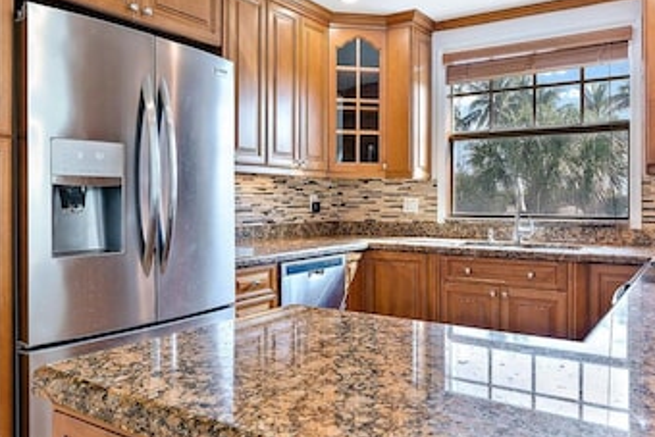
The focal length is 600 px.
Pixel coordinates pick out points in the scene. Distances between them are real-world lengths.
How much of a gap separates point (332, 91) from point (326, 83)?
64 millimetres

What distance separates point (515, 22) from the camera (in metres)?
4.00

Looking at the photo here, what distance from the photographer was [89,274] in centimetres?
199

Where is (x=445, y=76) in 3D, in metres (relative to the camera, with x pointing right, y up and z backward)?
(0.85, 1.03, -4.31)

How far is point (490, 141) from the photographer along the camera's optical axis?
4.24 m

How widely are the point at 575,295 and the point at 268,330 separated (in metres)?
2.52

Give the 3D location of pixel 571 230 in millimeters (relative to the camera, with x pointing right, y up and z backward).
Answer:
(1562, -70, -3881)

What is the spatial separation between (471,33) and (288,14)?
4.45ft

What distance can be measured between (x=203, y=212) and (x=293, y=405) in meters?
1.79

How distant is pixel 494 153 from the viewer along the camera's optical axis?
4.22 m

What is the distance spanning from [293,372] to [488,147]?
365cm

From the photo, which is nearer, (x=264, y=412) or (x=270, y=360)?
(x=264, y=412)

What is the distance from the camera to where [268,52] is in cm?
351

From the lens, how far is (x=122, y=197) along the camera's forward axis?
6.85 ft

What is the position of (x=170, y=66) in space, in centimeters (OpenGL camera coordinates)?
(-60, 58, -225)

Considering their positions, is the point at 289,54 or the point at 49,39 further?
the point at 289,54

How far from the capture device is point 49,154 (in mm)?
1890

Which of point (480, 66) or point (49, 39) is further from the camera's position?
point (480, 66)

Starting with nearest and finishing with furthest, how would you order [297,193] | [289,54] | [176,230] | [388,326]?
[388,326], [176,230], [289,54], [297,193]

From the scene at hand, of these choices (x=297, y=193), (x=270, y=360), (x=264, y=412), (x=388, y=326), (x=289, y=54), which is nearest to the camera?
(x=264, y=412)

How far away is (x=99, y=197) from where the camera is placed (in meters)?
2.08

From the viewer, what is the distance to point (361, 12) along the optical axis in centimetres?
402

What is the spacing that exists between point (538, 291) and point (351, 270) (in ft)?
3.52
